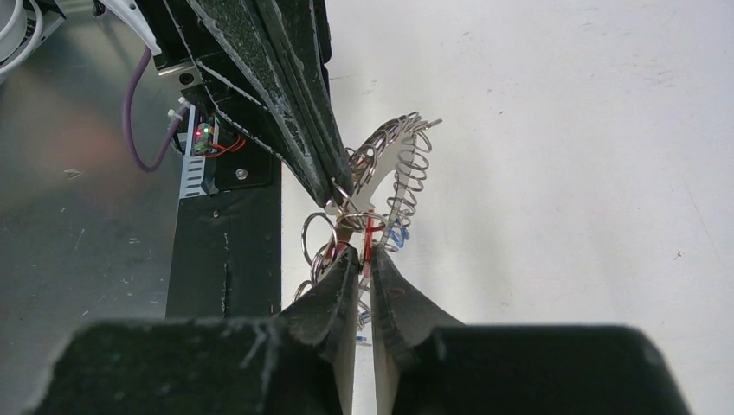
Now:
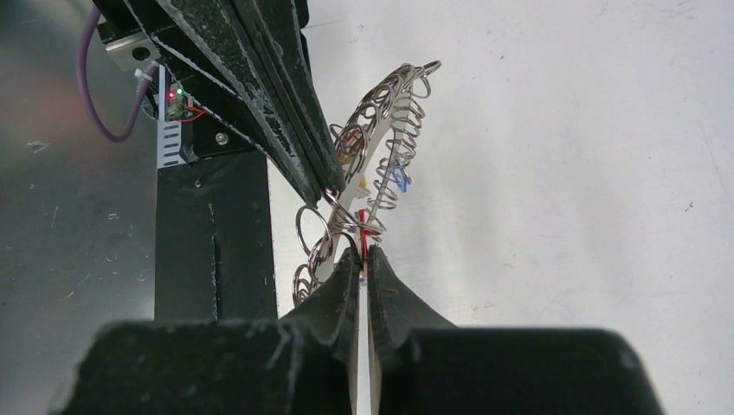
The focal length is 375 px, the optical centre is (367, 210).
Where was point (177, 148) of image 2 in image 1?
[199, 180]
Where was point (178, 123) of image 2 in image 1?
[203, 158]
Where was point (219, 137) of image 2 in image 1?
[239, 172]
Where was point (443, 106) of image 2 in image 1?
[446, 154]
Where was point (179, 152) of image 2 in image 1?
[201, 184]
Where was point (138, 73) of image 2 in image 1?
[171, 112]
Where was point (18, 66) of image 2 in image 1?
[65, 103]
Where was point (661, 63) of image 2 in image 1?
[646, 124]
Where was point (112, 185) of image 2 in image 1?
[136, 212]
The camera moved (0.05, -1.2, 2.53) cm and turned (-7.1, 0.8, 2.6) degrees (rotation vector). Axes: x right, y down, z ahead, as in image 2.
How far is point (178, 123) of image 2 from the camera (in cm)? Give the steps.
Same point in image 1: (203, 158)
Lens distortion: small
Corrected for the turn = (203, 158) rotated by (7.1, -0.8, -2.6) degrees = (189, 117)
Shift in x = 189 - 178 = 11 px
Pixels from centre = 189 - 367 = -178 px
Depth = (focal length · move right - pixels from centre · move ahead) / shift = (375 · 0.05 - (-178) · 2.53) / 11 = (18.75 - (-450.34)) / 11 = 469.09 / 11 = 42.6 cm
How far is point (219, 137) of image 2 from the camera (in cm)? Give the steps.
Same point in image 1: (239, 172)
Lens distortion: small
Corrected for the turn = (239, 172) rotated by (7.1, -0.8, -2.6) degrees = (228, 130)
Shift in x = 228 - 219 = 9 px, too small to triangulate
Depth by eye ≈ 40.7 cm
